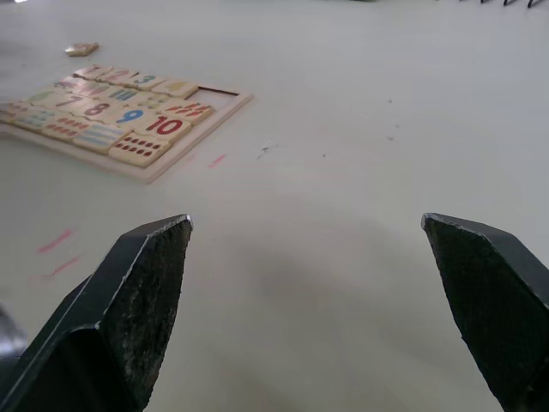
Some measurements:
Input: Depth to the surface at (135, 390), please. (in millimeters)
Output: Approximately 64 mm.
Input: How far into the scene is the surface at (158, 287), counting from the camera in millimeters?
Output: Estimated at 75 mm.
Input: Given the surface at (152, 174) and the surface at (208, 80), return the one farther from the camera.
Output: The surface at (208, 80) is further.
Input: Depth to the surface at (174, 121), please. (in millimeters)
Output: The surface at (174, 121) sits about 249 mm away.
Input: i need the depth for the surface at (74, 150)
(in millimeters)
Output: 233 mm, roughly.
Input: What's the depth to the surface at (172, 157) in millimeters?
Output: The surface at (172, 157) sits about 219 mm away.
